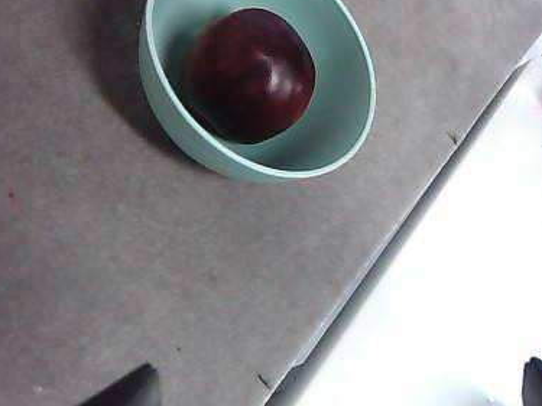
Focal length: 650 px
Query: Check whether the bowl @ (x=349, y=120) sits less than 100 millimetres away from the jaw tips.
Result: No.
Query: For the next grasp on the plum @ (x=249, y=75), shift left or shift right?
Result: Left.
Query: depth of the plum @ (x=249, y=75)
(Unit: mm) No need to be exact.
Result: 297 millimetres.
